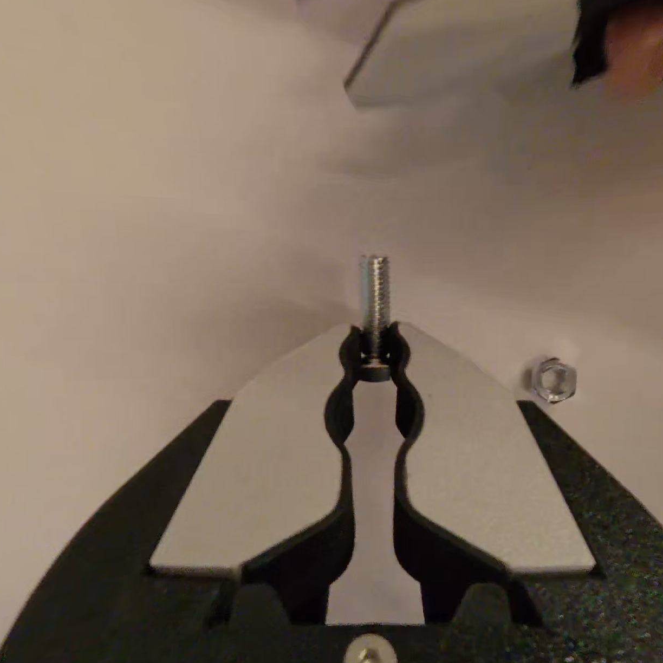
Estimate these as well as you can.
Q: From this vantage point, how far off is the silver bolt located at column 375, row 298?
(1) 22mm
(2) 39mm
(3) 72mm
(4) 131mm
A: (4)
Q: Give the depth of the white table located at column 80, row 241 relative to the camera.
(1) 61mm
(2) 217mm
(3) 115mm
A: (2)
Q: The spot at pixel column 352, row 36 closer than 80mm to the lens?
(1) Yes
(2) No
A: (2)
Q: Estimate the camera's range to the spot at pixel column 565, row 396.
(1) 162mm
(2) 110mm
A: (1)
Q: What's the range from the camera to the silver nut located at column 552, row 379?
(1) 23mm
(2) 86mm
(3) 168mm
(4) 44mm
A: (3)
